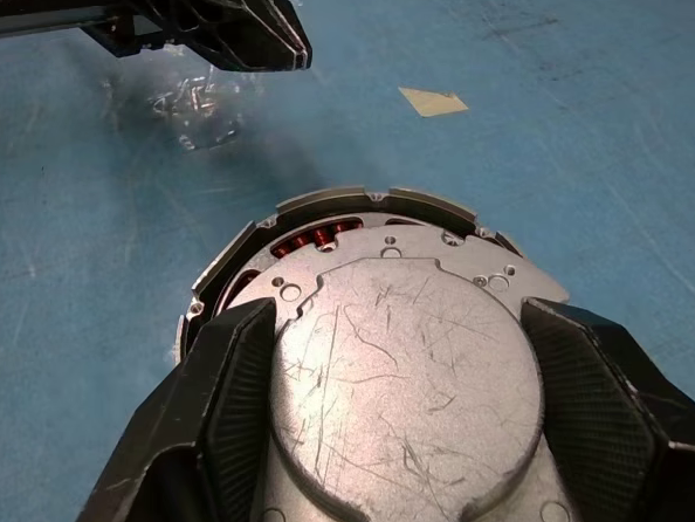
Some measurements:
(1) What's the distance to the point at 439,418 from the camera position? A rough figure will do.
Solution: roughly 0.08 m
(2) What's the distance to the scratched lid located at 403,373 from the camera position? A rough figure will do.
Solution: roughly 0.08 m
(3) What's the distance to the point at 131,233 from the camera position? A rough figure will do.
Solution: roughly 0.17 m
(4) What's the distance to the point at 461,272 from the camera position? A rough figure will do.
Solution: roughly 0.11 m
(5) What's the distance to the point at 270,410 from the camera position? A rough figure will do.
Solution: roughly 0.08 m
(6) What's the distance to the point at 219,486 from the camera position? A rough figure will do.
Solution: roughly 0.06 m
